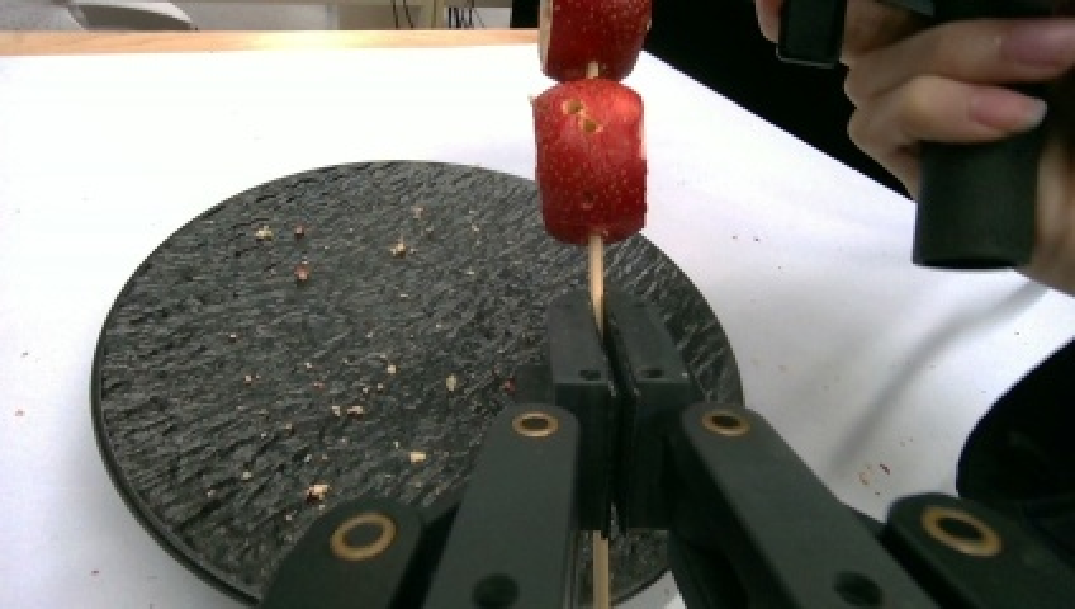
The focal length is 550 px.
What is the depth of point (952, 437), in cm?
23.4
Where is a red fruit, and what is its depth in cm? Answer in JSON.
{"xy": [586, 110], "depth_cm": 9.2}
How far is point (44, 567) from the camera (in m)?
0.13
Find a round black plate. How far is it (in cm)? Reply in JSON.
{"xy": [275, 374], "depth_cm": 17.2}
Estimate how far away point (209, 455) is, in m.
0.14
